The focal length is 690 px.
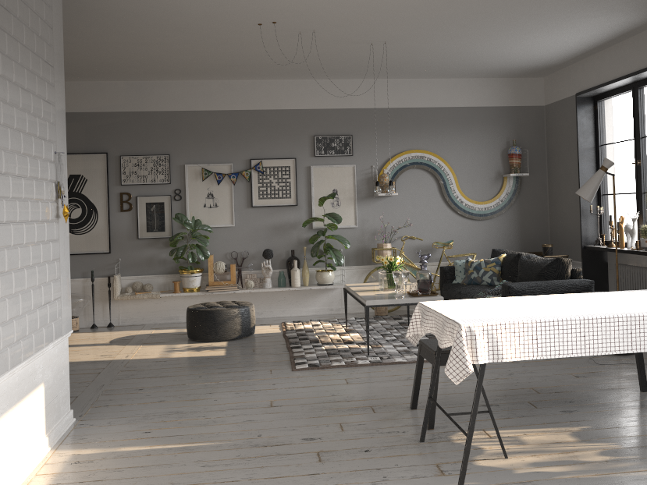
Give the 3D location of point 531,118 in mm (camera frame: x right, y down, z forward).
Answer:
(2768, -1648, 9046)

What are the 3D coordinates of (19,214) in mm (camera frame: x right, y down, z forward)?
(-1568, -149, 3610)

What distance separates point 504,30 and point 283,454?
458 cm

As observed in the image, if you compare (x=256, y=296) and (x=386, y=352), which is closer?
(x=386, y=352)

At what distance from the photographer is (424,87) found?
8874mm

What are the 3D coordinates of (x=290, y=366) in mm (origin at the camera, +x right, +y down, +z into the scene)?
(-278, 1058, 5975)

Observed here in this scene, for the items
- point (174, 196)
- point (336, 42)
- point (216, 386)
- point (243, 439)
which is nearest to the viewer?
point (243, 439)

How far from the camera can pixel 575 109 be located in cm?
819

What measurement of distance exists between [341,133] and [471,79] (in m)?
1.88

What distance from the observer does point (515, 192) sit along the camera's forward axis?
29.6 ft

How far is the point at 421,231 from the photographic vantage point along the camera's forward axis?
8.96m

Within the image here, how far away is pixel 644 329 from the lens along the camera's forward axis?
3249mm

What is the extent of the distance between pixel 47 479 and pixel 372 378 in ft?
8.32

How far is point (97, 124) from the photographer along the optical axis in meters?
8.47

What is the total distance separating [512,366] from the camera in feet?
18.5

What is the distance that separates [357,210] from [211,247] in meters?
1.89

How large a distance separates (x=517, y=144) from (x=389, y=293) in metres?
3.58

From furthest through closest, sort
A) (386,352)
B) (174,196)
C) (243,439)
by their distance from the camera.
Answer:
(174,196) > (386,352) > (243,439)

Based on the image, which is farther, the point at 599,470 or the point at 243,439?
the point at 243,439

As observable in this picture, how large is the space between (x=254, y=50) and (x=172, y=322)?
3.56 m

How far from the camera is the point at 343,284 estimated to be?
8.68 meters

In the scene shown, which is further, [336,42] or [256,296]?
[256,296]

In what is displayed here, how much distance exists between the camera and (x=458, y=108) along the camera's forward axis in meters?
8.93
